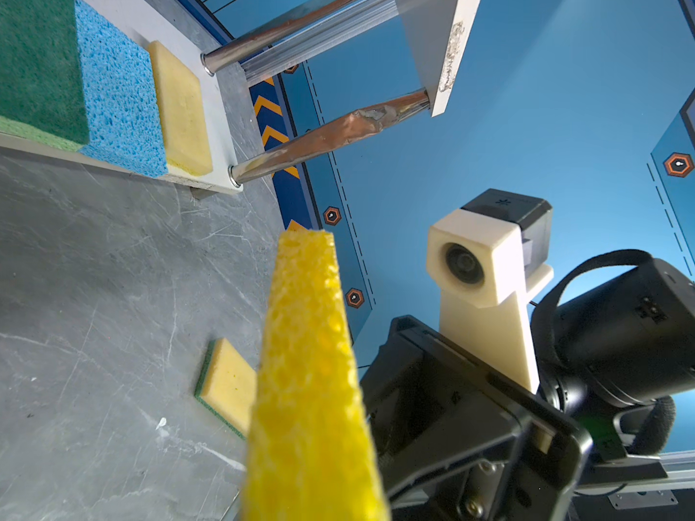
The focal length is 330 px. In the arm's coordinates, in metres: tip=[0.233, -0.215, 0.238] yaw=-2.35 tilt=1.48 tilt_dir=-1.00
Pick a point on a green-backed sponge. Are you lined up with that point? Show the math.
Green-backed sponge: pixel (228, 385)
Where the gripper would land if it went straight down: left of the image
Gap right in the image ≈ 0.230 m
Gap up in the image ≈ 0.144 m
Image right, in the arm's axes = (cos(yaw), sin(yaw)) = (cos(-2.35), sin(-2.35)) = (-0.703, -0.711)
Image up, in the arm's axes = (-sin(yaw), cos(yaw)) = (0.711, -0.703)
Move = gap right * image right + gap up * image up = 0.230 * (-0.703, -0.711) + 0.144 * (0.711, -0.703) = (-0.059, -0.265) m
Goal = tip + move = (0.233, -0.215) + (-0.059, -0.265) = (0.174, -0.480) m
Length of the move = sqrt((-0.059)^2 + (-0.265)^2) = 0.271 m
Lined up (within 0.02 m)? 0.271 >= 0.02, so no
